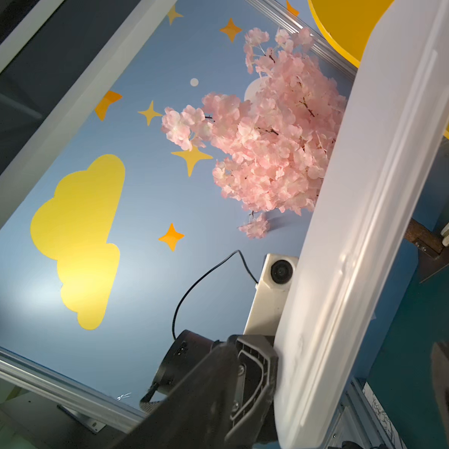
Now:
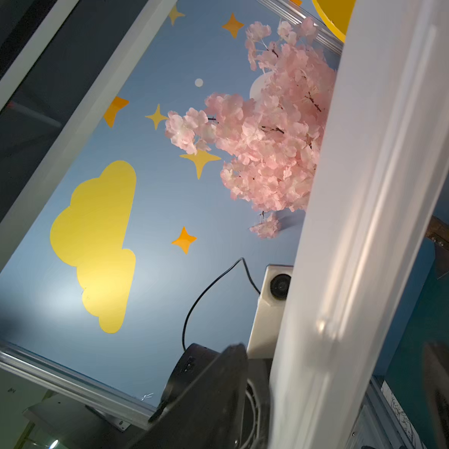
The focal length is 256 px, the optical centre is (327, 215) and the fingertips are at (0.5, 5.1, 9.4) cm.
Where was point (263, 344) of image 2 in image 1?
[262, 323]
